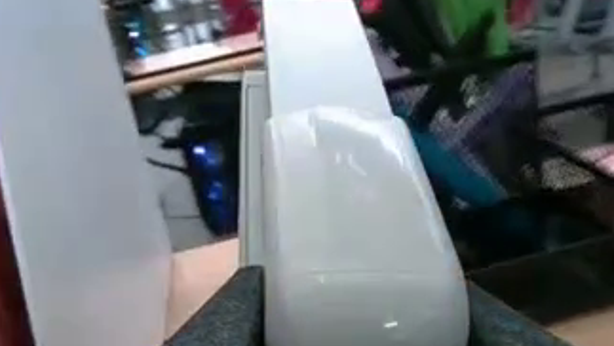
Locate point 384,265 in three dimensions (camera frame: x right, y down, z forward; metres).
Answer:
(0.011, 0.013, 0.084)

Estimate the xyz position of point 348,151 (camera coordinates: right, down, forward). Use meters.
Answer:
(0.007, -0.004, 0.106)

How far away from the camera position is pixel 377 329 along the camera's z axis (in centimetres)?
7.9

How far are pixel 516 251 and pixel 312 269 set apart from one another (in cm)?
22.2

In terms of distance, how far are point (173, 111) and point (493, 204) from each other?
89.83 inches

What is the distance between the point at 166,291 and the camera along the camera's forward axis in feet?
1.232

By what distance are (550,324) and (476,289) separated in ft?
0.617

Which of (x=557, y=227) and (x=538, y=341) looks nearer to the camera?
(x=538, y=341)

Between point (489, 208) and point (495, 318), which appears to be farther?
point (489, 208)

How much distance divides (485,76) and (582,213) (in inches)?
2.94

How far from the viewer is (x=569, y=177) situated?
0.921 feet

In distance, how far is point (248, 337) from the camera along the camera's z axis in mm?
77

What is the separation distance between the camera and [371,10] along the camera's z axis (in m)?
0.277

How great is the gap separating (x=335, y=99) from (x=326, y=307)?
53 millimetres

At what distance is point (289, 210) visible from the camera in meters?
0.094

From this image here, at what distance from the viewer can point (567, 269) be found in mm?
262

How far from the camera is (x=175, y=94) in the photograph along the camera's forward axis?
2.455 metres

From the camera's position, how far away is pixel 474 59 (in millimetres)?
273

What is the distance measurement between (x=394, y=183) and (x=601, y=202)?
0.670 ft

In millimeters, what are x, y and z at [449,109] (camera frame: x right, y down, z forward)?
(64, -28, 279)
